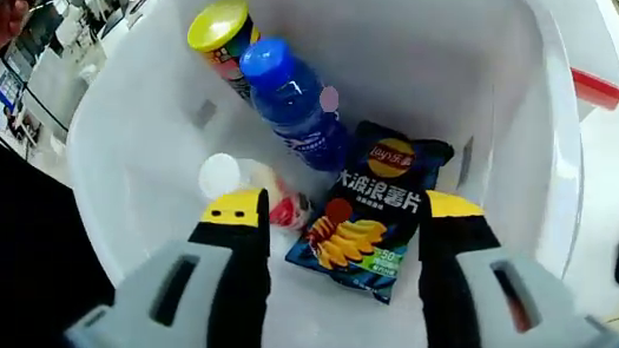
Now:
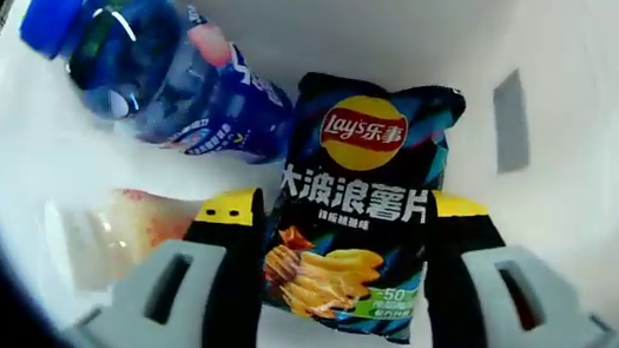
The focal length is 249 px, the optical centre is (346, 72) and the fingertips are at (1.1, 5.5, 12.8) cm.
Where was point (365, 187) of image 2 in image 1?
[385, 186]
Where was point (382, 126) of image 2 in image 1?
[401, 156]
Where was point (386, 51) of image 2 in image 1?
[411, 116]
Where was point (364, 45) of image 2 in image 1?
[400, 111]
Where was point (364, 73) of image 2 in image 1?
[397, 127]
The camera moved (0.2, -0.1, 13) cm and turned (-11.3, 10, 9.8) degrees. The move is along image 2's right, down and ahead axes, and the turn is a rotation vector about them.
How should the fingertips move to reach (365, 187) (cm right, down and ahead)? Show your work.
In image 1: (385, 186)
Lens distortion: too large to triangulate
Depth ≈ 13.3 cm
Right of the camera ≈ 1.1 cm
Down from the camera ≈ 6.7 cm
From the fingertips = (right, down, depth) − fingertips = (1.1, 6.7, 13.3) − (1.1, 5.5, 12.8) = (0.0, 1.2, 0.5) cm
Between the fingers? maybe
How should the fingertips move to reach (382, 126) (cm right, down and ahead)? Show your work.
In image 1: (401, 156)
Lens distortion: too large to triangulate
Depth ≈ 15.0 cm
Right of the camera ≈ 2.2 cm
Down from the camera ≈ 3.4 cm
From the fingertips = (right, down, depth) − fingertips = (2.2, 3.4, 15.0) − (1.1, 5.5, 12.8) = (1.1, -2.1, 2.2) cm
Between the fingers? no
